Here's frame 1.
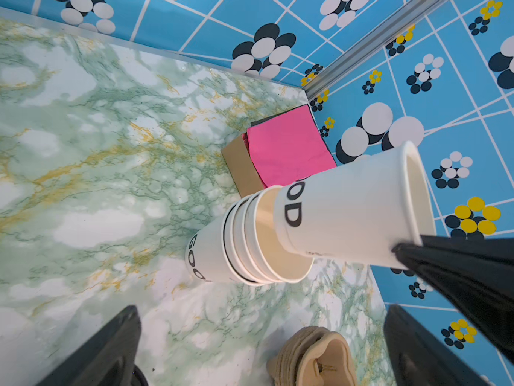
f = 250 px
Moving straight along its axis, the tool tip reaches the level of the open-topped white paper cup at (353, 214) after 75 millimeters.
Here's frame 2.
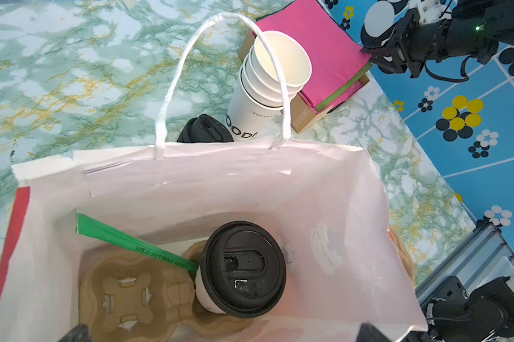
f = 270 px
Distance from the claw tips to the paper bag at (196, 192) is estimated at 135 millimeters.
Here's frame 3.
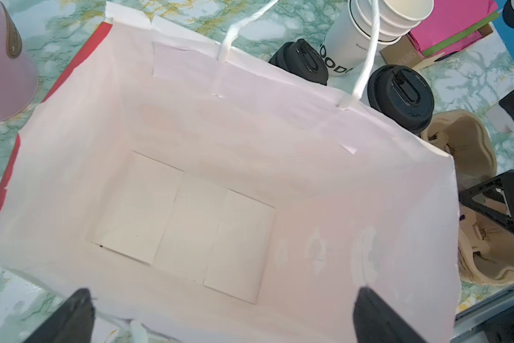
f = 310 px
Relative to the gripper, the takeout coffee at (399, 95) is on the right.
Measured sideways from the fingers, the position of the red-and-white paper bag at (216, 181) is 3 millimeters to the left.
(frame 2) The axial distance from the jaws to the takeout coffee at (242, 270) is 133 millimeters.
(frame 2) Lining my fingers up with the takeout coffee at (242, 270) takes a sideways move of 22 millimeters to the right.
